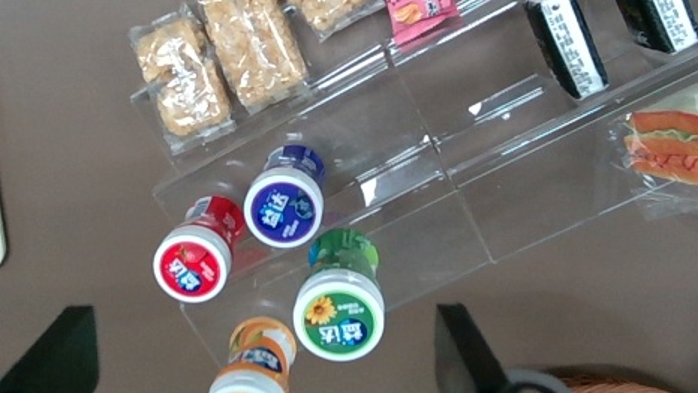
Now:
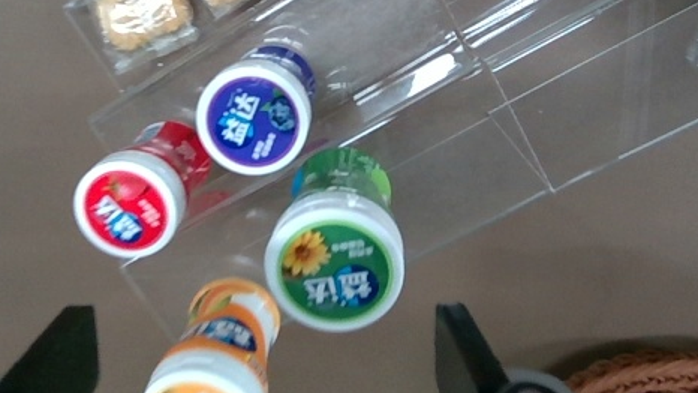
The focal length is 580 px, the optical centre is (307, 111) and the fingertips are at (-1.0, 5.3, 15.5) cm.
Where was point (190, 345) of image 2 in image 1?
[238, 367]
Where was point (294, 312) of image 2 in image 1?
[310, 347]
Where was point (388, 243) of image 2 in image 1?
[374, 305]
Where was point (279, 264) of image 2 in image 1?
[303, 317]
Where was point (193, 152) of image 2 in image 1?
[234, 221]
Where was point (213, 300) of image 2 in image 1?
[250, 334]
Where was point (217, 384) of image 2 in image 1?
out of view
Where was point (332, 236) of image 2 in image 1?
[338, 300]
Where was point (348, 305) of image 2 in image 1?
[347, 344]
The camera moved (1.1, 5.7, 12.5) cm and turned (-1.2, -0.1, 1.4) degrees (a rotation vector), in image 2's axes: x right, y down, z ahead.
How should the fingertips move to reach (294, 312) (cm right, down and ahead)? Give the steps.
Match in image 1: (310, 347)
Lens distortion: small, but the point shifts too little to triangulate reliably
Estimated depth ≈ 23.3 cm
Right of the camera = (x − centre x) × depth / focal length = (294 − 307) × 23.3 / 580 = -0.5 cm
Down from the camera = (y − centre y) × depth / focal length = (312 − 111) × 23.3 / 580 = 8.1 cm
Offset = (right, down, depth) − fingertips = (-0.5, 8.1, 23.3) − (-1.0, 5.3, 15.5) = (0.5, 2.8, 7.8) cm
Is that point where the fingertips would close? no
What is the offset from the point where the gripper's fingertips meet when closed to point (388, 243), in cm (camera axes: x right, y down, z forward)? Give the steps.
Match in image 1: (374, 305)
Lens distortion: small
Without the rotation = (374, 305) rotated by (1.2, 0.1, -1.4) degrees = (379, 290)
Disparity in y = 290 − 243 = 47 px
Pixels from centre = 290 − 111 = 179 px
Depth = (focal length × move down − pixels from centre × move ahead) / disparity = (580 × 5.7 − 179 × 12.5) / 47 = (3306 − 2237.5) / 47 = 1068.5 / 47 = 22.7 cm
Right of the camera = (x − centre x) × depth / focal length = (388 − 307) × 22.7 / 580 = 3.2 cm
Down from the camera = (y − centre y) × depth / focal length = (243 − 111) × 22.7 / 580 = 5.2 cm
Offset = (right, down, depth) − fingertips = (3.2, 5.2, 22.7) − (-1.0, 5.3, 15.5) = (4.2, -0.1, 7.2) cm
Is that point where the fingertips would close? no
